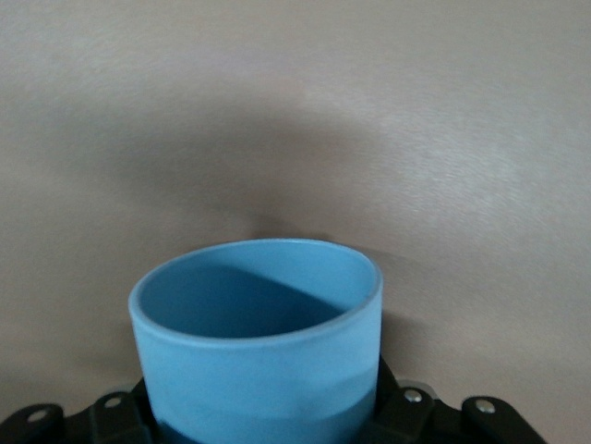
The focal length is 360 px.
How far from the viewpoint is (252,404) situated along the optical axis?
0.085 metres

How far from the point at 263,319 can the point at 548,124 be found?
131 mm

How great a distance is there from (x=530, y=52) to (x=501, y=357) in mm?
120

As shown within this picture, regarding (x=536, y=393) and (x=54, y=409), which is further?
(x=536, y=393)

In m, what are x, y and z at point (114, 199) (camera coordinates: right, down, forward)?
(-0.079, -0.010, 0.153)

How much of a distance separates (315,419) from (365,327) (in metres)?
0.026

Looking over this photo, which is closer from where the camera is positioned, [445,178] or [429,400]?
[429,400]

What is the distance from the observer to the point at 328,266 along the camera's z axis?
0.135m

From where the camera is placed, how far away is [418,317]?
0.150 m

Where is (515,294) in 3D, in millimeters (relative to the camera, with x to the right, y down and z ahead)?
(89, 29, 144)

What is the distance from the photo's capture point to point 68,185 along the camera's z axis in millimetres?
154

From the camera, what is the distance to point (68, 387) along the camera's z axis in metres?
0.173

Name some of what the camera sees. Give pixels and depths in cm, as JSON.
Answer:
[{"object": "cup", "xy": [259, 365], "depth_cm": 8.2}]

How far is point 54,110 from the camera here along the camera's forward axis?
14.8 cm

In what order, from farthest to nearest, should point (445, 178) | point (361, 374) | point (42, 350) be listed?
point (42, 350) → point (445, 178) → point (361, 374)

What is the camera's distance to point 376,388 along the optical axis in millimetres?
117

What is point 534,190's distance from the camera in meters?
0.136

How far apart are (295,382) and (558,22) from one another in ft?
0.486
